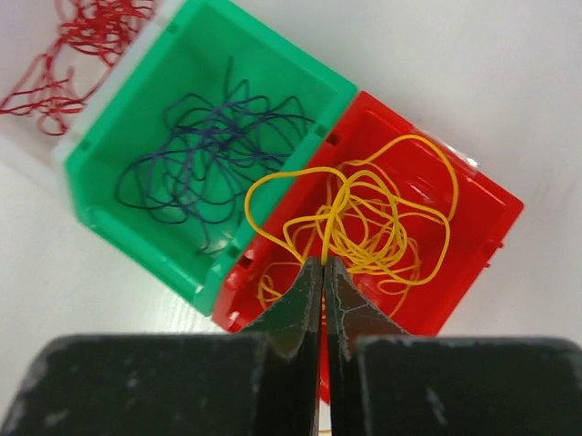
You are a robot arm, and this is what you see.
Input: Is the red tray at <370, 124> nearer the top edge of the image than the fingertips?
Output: Yes.
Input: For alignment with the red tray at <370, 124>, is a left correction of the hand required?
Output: No.
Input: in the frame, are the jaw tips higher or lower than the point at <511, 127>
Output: Lower.
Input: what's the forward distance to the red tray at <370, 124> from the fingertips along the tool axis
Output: 115 millimeters.
